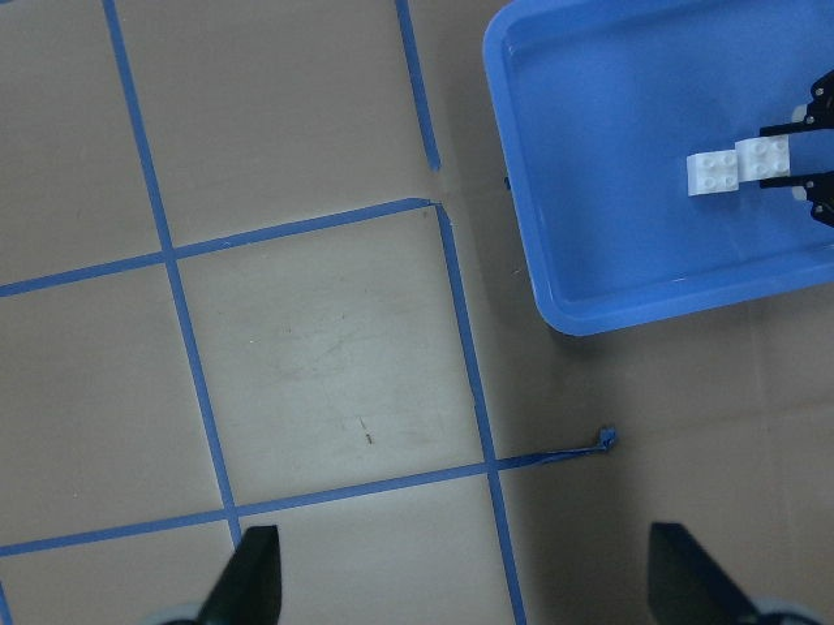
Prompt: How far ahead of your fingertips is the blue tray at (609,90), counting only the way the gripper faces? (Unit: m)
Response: 0.36 metres forward.

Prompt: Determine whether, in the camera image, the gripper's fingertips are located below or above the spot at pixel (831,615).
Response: In the camera image, the gripper's fingertips are above the spot at pixel (831,615).

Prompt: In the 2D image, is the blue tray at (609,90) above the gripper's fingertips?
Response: Yes.

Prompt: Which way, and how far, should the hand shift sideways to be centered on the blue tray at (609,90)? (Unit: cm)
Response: My estimate is 14 centimetres to the right.

